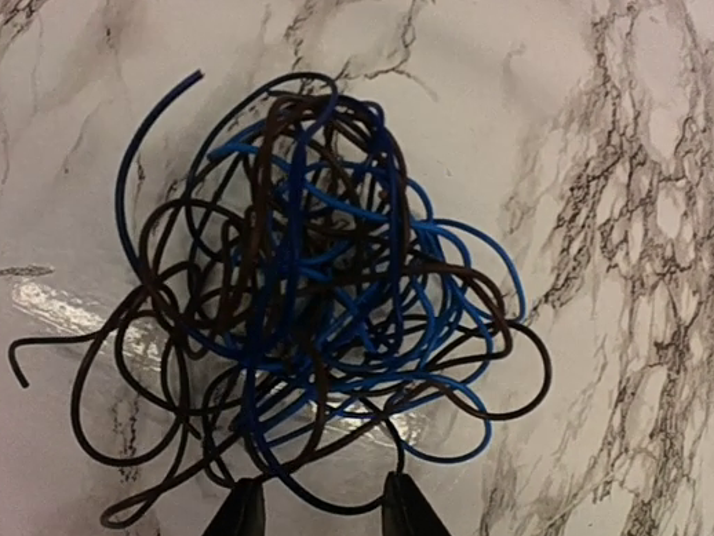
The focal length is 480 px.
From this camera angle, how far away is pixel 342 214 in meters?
0.135

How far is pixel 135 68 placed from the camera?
133mm

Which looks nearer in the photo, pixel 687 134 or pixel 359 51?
pixel 359 51

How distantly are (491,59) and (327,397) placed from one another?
0.464ft

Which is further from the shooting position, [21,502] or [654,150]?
[654,150]

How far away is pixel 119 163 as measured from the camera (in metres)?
0.129

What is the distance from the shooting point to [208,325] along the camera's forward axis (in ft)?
0.427

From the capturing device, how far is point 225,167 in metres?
0.138

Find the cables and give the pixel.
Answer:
[312,290]

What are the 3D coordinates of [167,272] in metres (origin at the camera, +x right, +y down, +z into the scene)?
(-0.055, 0.001, 0.130)

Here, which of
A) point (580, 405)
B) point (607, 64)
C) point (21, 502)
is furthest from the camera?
point (607, 64)

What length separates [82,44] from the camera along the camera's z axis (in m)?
0.128

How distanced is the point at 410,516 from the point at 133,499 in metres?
0.090

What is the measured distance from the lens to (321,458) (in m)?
0.139

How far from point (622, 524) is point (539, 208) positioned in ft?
0.493

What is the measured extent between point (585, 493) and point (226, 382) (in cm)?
15.2

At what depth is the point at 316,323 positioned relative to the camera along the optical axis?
0.422 ft

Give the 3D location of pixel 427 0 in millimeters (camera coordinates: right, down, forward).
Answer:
(30, -106, 168)
